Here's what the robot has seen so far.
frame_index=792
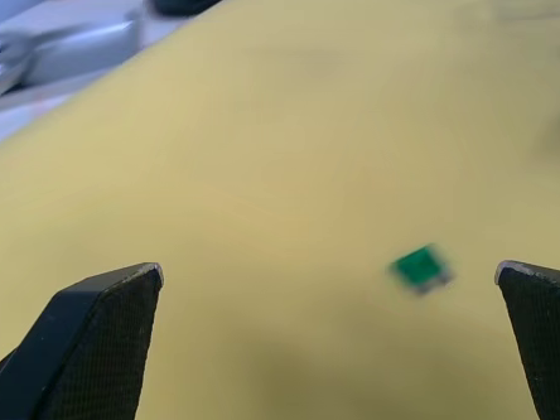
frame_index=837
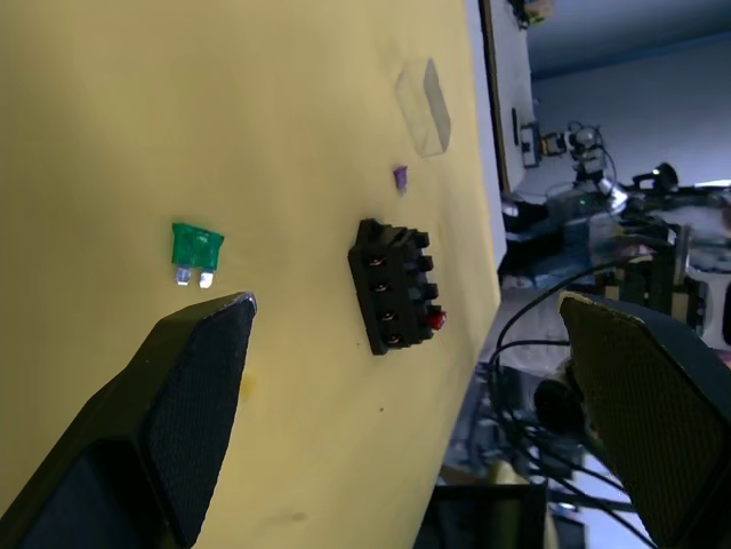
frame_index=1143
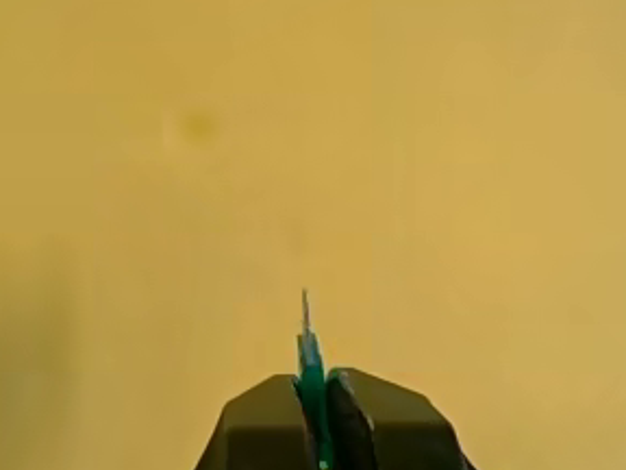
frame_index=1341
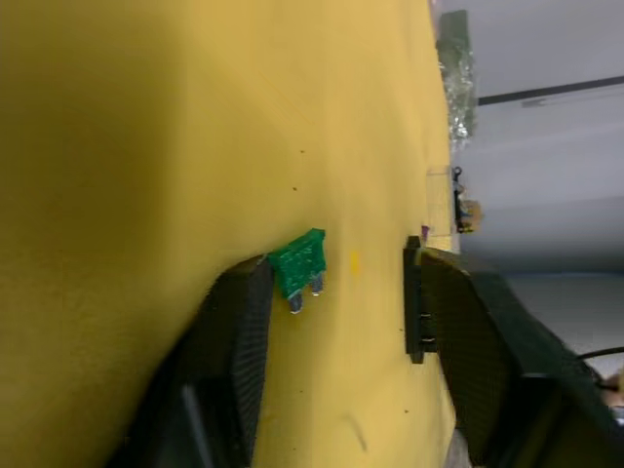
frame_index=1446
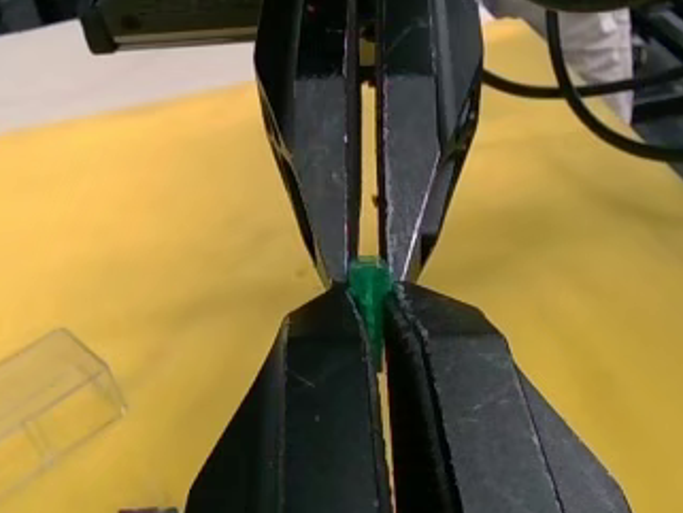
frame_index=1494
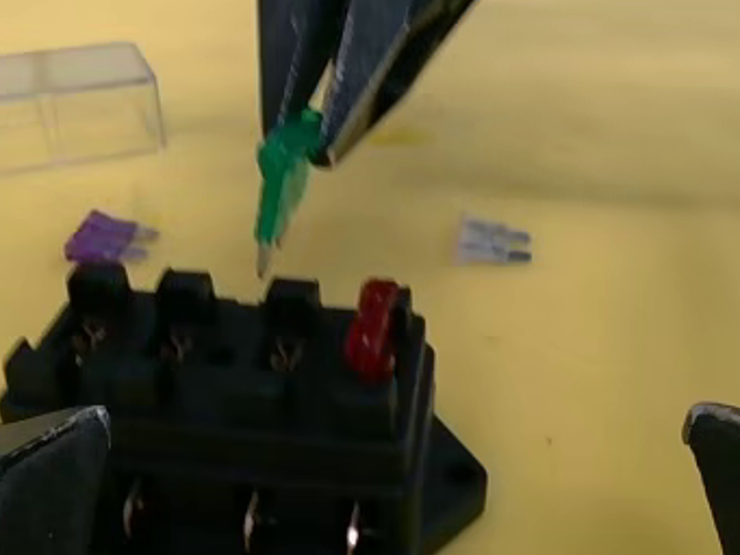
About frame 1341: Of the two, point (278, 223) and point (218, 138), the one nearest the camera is point (218, 138).
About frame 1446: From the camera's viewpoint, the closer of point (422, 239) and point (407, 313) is point (407, 313).
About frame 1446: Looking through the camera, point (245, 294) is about three hundred twenty-seven millimetres away.
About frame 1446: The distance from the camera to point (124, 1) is one hundred sixty millimetres.
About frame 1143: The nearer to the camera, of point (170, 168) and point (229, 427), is point (229, 427).
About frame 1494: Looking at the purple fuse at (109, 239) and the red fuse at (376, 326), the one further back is the purple fuse.
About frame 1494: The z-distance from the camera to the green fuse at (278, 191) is one hundred seventeen millimetres.
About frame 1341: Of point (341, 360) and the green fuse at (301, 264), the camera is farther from point (341, 360).
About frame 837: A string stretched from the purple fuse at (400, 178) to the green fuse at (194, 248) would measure one hundred ninety-three millimetres.
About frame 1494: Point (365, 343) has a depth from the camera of one hundred twenty-three millimetres.
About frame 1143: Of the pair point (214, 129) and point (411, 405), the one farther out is point (214, 129).
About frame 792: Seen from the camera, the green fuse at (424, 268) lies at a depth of one hundred ninety-seven millimetres.
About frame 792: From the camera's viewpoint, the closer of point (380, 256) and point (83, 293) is point (83, 293).
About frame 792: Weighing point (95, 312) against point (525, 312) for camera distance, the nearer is point (95, 312).
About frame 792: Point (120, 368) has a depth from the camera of seventy-seven millimetres.
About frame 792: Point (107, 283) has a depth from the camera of eighty-two millimetres.
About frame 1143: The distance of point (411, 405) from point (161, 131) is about seventy-one millimetres.
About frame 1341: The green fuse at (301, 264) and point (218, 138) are thirty-nine millimetres apart.
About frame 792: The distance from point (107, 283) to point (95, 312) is twelve millimetres.
